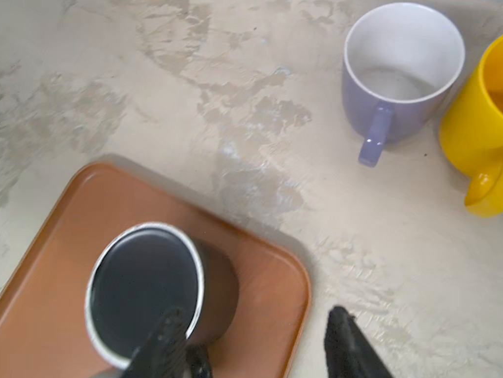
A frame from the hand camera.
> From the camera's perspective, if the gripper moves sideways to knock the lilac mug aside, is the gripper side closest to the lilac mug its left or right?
right
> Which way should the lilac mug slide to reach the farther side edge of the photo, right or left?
left
